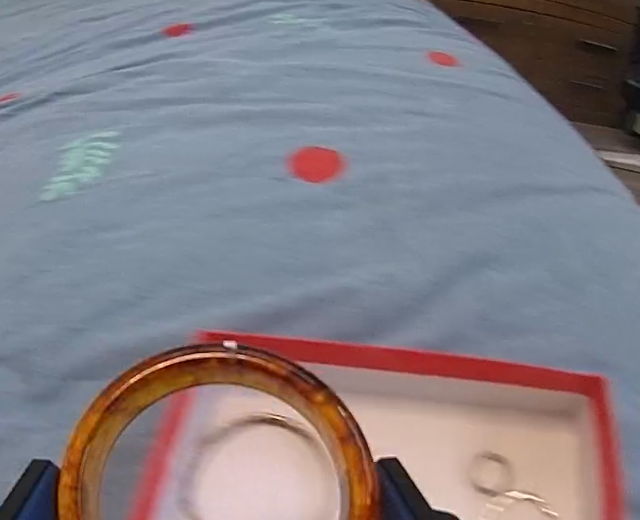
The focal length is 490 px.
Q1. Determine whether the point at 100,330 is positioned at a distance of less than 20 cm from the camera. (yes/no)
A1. no

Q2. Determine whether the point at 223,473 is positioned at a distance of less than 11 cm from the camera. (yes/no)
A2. no

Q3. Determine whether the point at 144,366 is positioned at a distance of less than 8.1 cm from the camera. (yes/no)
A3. no

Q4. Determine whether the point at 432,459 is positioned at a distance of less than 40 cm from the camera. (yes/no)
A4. yes

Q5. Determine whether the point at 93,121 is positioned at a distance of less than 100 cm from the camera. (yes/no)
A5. yes

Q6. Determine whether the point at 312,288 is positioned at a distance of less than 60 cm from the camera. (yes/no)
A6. yes

